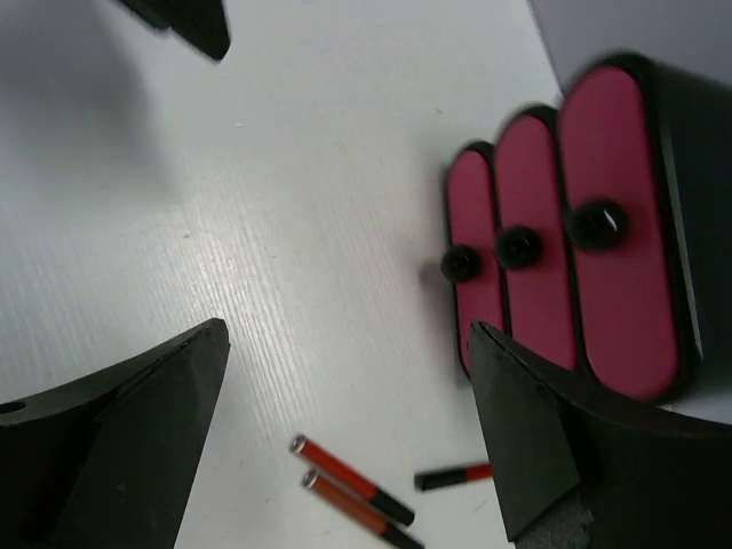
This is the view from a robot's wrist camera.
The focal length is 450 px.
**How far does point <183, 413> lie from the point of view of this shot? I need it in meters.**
~0.11 meters

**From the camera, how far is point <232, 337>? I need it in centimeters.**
~30 centimeters

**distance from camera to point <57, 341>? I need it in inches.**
~10 inches

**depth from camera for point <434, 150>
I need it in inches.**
~15 inches

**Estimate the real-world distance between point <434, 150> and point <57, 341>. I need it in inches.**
~12 inches

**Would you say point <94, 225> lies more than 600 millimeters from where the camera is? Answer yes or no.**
No

